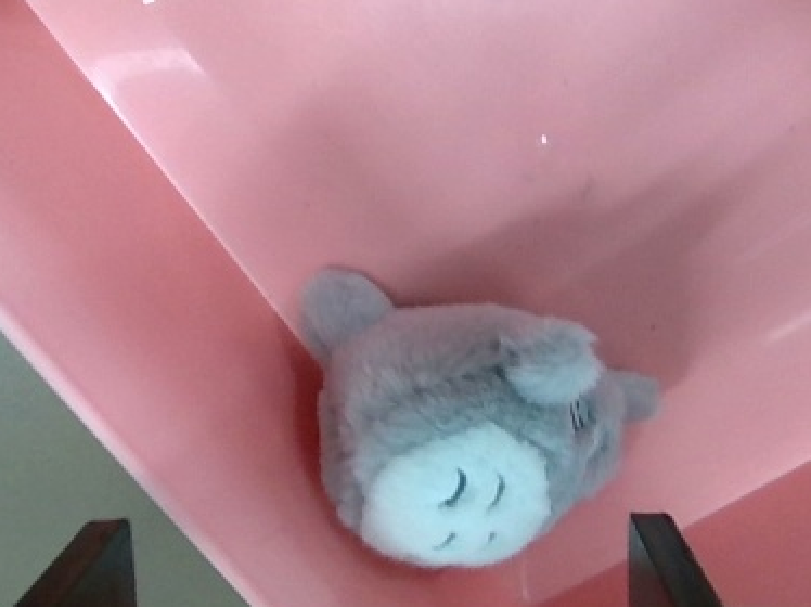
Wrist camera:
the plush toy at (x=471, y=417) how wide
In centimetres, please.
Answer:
9.2 centimetres
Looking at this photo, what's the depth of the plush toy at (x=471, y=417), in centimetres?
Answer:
22.3 centimetres
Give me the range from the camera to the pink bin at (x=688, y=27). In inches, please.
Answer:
10.2 inches
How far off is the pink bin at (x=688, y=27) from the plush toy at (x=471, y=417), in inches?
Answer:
5.3 inches
